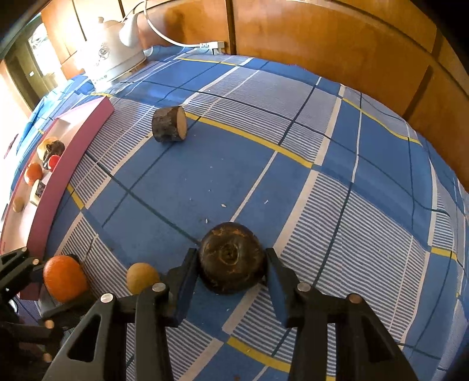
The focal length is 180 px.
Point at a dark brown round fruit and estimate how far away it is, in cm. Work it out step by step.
Pixel: (232, 257)
Opposite edges: (200, 271), (260, 244)
Apparent span = sqrt((260 - 200)^2 + (271 - 244)^2) = 66 px
True span: about 3.9 cm
Depth = focal length * true span / apparent span = 180 * 3.9 / 66 = 10.6 cm
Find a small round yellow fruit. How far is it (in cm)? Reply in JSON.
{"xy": [142, 275], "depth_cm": 10.0}
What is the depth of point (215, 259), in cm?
9.9
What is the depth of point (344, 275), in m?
0.11
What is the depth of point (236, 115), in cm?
18.2
